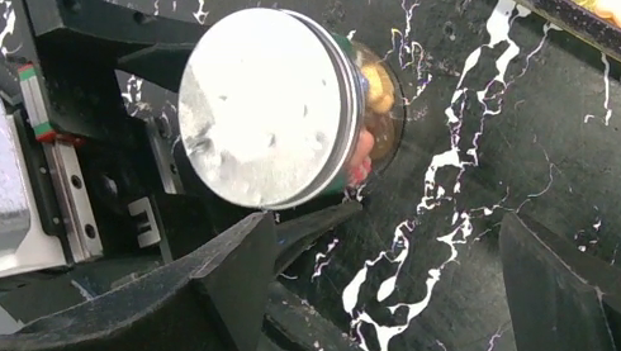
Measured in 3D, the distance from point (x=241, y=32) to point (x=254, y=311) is 0.133 m.
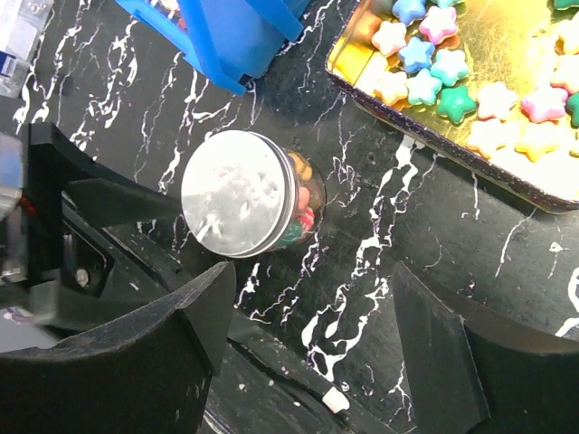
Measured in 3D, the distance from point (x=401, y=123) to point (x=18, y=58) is 0.475 m.
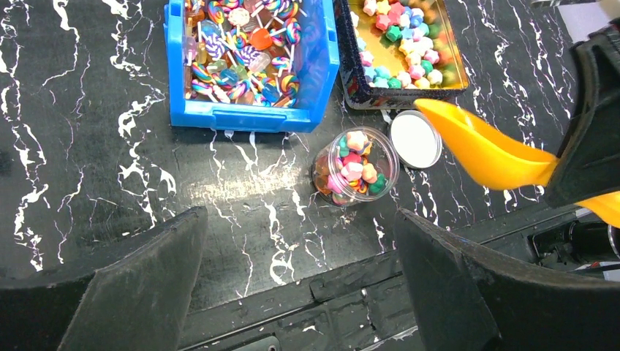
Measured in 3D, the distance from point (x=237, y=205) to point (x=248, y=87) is 0.127 m.
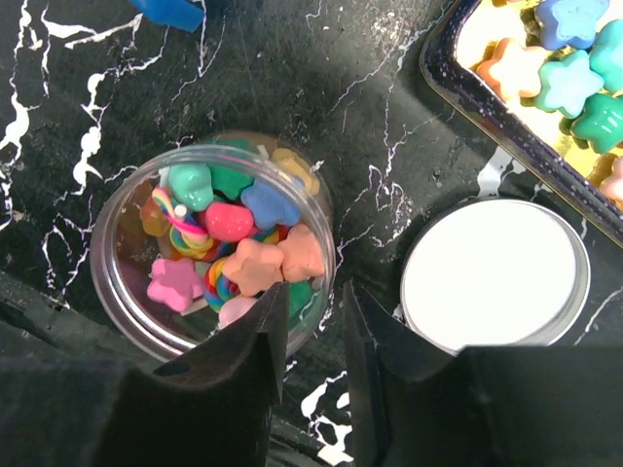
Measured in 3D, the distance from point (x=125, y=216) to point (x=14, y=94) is 0.092 m.
